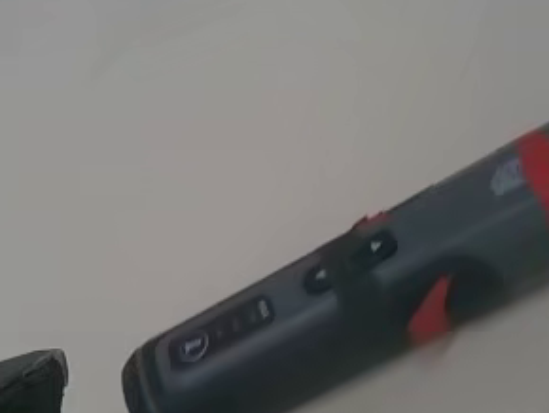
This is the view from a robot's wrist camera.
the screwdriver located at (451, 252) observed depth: 16.9 centimetres
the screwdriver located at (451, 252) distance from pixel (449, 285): 0.8 centimetres
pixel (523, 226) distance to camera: 16.8 centimetres
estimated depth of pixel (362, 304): 17.2 centimetres
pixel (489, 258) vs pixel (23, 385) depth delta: 8.6 centimetres
